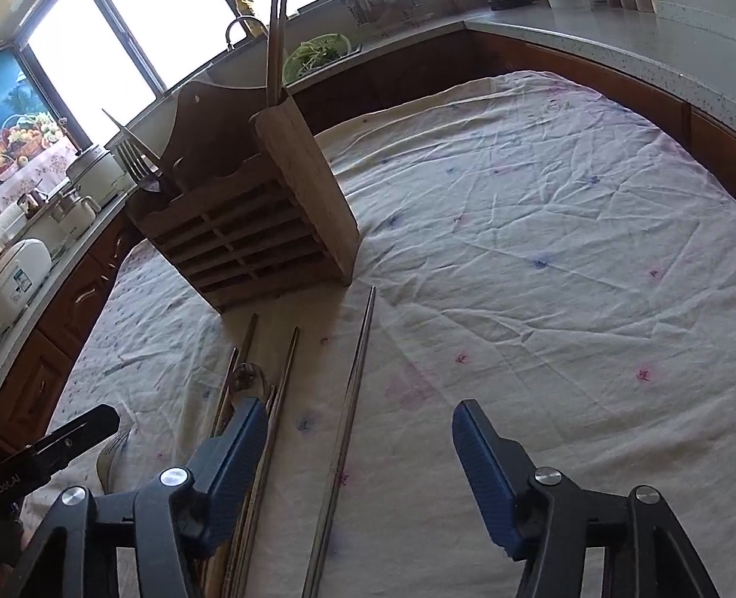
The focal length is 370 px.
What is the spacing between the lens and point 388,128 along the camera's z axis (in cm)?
43.6

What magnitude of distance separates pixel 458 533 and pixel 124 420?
301 mm

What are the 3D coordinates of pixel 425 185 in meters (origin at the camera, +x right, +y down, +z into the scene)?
(0.053, -0.103, 0.322)

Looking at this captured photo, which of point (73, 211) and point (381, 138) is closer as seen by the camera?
point (381, 138)

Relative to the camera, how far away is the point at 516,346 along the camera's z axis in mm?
178

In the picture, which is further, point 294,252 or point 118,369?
point 118,369

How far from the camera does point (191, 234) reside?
254 mm

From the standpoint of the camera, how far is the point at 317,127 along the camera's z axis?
1133 mm

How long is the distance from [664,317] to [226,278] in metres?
0.305

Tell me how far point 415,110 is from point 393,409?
398 mm

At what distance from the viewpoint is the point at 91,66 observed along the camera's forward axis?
4.507ft

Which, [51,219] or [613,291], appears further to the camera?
[51,219]

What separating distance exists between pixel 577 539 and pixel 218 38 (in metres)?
2.123

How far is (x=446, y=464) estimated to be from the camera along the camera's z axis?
0.152m

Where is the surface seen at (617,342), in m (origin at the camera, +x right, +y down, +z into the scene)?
(0.123, 0.020, 0.151)

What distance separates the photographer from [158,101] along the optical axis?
155.4cm

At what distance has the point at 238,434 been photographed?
0.093 meters

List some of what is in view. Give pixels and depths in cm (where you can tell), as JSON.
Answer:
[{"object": "counter", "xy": [618, 42]}, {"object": "single metal chopstick", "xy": [343, 448], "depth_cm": 17.9}]
